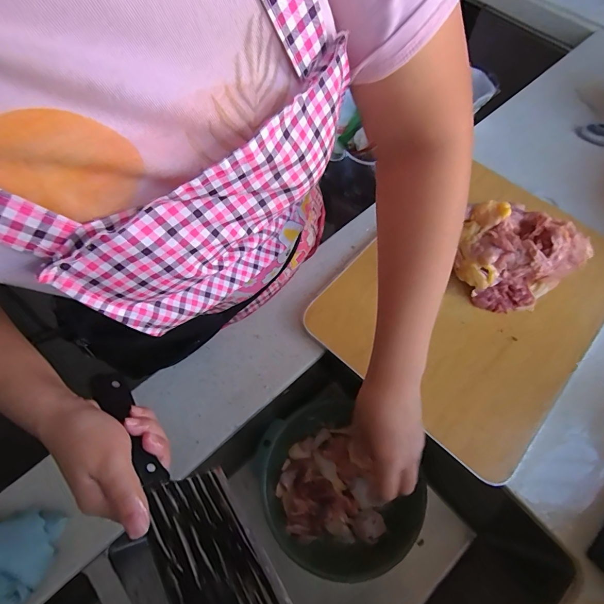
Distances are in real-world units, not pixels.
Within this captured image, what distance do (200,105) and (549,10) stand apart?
105.0 cm

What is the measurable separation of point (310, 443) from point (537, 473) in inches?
12.47

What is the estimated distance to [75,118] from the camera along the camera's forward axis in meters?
0.16

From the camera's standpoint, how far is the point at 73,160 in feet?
0.54

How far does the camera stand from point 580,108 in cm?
63.9

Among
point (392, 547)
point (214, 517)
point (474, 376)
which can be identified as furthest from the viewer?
point (392, 547)

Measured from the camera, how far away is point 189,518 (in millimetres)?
274

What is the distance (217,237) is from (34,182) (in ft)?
0.30

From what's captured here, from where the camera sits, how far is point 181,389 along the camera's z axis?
0.44m

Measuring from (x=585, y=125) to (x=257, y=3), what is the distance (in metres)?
0.71

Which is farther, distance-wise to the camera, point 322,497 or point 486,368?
point 322,497

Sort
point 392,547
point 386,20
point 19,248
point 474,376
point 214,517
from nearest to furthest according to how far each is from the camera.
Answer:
point 19,248 < point 386,20 < point 214,517 < point 474,376 < point 392,547

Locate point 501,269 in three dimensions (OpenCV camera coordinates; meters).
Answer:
(0.240, -0.039, 0.427)

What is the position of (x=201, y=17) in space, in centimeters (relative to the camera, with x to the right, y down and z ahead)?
(-4.5, -12.6, 15.8)

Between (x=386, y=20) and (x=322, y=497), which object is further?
(x=322, y=497)

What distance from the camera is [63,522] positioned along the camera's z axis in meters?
0.37

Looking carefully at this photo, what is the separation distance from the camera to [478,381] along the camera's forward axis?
437 millimetres

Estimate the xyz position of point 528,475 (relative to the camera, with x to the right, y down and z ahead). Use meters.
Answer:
(0.252, 0.194, 0.397)

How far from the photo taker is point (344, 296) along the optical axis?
1.617 feet

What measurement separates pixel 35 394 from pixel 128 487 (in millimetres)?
99

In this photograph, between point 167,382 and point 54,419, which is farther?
point 167,382

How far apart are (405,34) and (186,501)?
0.35 m

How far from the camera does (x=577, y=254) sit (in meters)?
0.44
